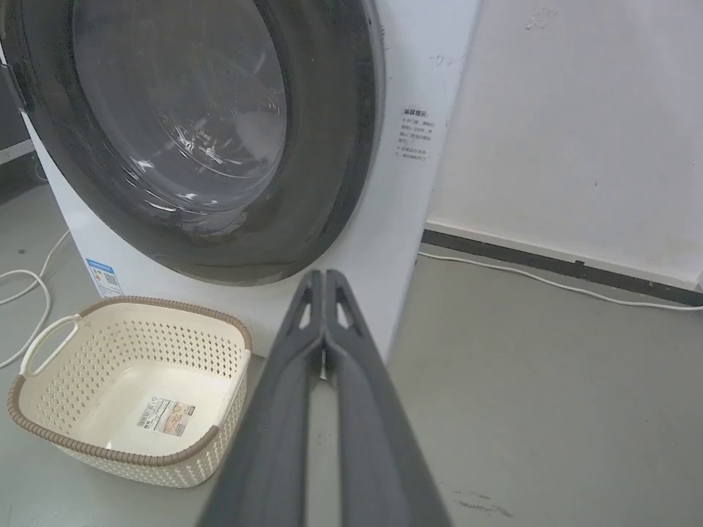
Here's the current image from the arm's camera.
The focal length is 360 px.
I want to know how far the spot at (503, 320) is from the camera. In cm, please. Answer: 83.7cm
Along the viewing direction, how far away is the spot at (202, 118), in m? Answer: 0.454m
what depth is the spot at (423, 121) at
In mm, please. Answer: 335mm
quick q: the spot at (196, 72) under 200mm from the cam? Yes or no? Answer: no
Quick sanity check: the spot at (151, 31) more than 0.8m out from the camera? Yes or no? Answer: no
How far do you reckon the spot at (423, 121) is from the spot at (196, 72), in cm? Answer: 28.9cm
